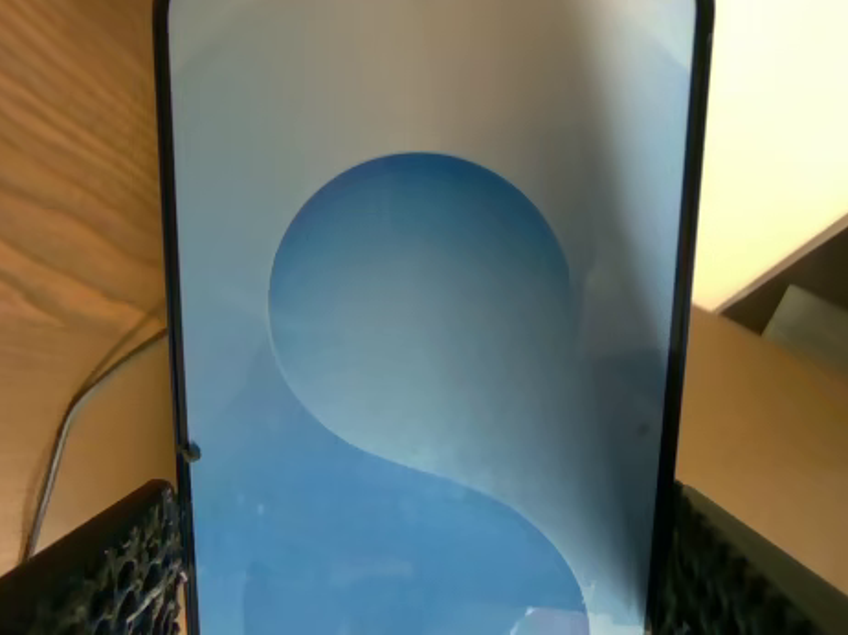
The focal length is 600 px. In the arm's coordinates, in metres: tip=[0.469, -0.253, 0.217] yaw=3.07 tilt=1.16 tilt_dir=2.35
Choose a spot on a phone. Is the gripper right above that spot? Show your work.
Phone: pixel (432, 127)
Going straight down, the gripper lands at: (420, 516)
Error right in the picture ~ 0.040 m
Error up in the picture ~ 0.038 m
Picture right, in the arm's axes = (cos(yaw), sin(yaw)) = (cos(3.07), sin(3.07)) = (-0.997, 0.072)
Picture up, in the arm's axes = (-sin(yaw), cos(yaw)) = (-0.072, -0.997)
Move = error right * picture right + error up * picture up = 0.040 * (-0.997, 0.072) + 0.038 * (-0.072, -0.997) = (-0.043, -0.035) m
New position = tip + move = (0.469, -0.253) + (-0.043, -0.035) = (0.426, -0.288) m
Distance to move = sqrt((-0.043)**2 + (-0.035)**2) = 0.055 m
Lined up (within 0.02 m)? 0.055 >= 0.02, so no
